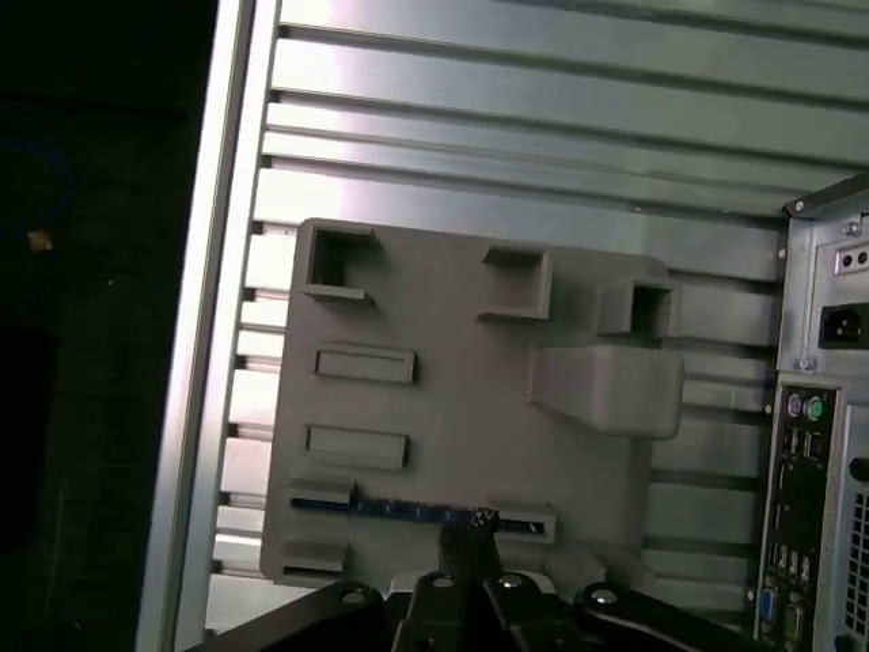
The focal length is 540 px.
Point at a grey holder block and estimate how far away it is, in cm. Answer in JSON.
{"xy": [619, 390], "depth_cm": 17.1}
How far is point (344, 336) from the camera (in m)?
0.307
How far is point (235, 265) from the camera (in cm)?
31.3
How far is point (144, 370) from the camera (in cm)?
109.5
